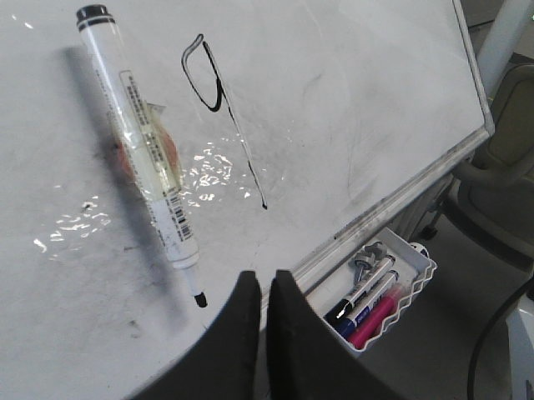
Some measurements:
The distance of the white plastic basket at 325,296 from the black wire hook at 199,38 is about 0.34 m.
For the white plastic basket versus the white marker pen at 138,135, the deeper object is the white plastic basket.
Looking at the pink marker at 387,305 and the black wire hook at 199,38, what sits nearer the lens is the black wire hook.
